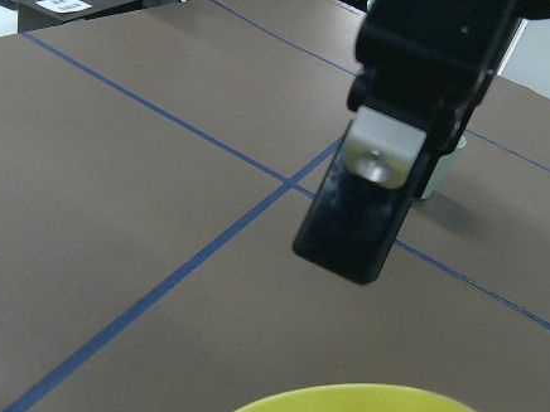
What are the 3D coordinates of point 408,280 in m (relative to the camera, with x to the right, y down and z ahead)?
(0.131, 0.073, 0.569)

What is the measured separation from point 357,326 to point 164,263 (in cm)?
17.1

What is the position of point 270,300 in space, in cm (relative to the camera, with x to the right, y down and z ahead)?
(-0.4, 7.9, 49.2)

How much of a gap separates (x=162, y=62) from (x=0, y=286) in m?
0.451

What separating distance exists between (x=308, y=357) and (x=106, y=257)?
0.179 meters

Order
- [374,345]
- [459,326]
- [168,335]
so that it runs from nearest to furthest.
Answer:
[168,335]
[374,345]
[459,326]

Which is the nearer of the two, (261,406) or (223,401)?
(261,406)

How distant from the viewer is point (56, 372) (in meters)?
0.384

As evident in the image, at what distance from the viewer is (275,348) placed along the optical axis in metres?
0.452

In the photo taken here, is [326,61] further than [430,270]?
Yes

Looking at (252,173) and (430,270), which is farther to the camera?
(252,173)

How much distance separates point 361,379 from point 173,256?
0.185m

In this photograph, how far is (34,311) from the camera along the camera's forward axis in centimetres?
41.7

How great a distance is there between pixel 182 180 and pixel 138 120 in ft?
0.378

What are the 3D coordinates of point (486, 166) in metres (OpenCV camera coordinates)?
(0.308, -0.057, 0.839)

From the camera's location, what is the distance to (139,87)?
72.2 cm

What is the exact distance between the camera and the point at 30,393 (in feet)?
1.206

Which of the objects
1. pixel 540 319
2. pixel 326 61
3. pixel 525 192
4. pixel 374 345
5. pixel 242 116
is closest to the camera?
pixel 374 345

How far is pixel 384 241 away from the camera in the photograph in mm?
145

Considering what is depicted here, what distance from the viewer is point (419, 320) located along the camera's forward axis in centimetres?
52.5

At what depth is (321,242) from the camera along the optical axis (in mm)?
147

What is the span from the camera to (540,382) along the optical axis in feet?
1.655

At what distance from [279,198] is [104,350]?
10.50 inches
